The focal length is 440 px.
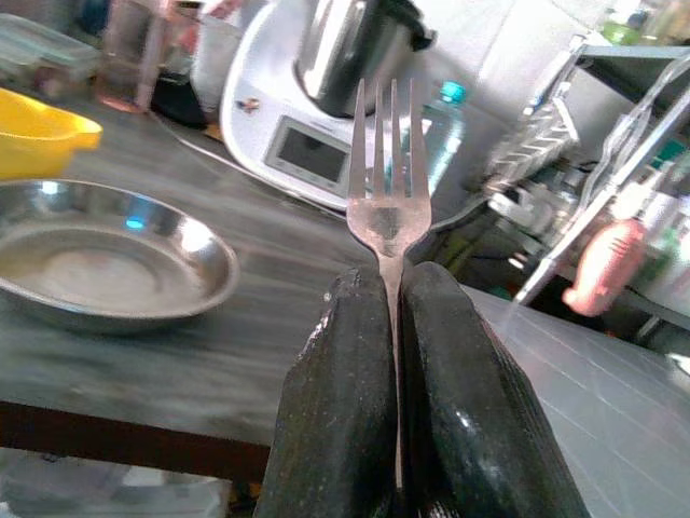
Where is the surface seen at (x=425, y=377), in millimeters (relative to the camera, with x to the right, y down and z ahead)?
(12, 19, 64)

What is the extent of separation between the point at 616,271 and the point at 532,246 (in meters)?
0.14

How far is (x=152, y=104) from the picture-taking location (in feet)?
2.28

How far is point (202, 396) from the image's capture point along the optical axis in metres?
0.24

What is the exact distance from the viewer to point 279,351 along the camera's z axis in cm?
30.6

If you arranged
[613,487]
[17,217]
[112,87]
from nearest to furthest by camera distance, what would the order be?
1. [17,217]
2. [613,487]
3. [112,87]

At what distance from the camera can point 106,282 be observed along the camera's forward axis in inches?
11.13

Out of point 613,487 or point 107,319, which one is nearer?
point 107,319

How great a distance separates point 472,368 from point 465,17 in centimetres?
97.1

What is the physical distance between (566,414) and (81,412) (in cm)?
40.1

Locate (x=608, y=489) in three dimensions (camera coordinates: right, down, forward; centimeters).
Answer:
(20.0, 18.2, 32.9)

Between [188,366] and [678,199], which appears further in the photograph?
[678,199]

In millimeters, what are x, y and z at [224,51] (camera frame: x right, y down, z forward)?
(-207, -341, 742)

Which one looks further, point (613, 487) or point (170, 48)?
point (170, 48)

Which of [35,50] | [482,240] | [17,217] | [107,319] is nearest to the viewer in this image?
[107,319]

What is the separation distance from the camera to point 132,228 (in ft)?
1.08

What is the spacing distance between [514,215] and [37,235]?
0.67 metres

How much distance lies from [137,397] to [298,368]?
0.633 feet

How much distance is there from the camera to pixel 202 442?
240 millimetres

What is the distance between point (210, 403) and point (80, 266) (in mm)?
131

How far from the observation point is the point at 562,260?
26.09 inches

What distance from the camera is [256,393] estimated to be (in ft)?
0.85

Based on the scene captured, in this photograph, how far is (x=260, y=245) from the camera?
44.6 centimetres
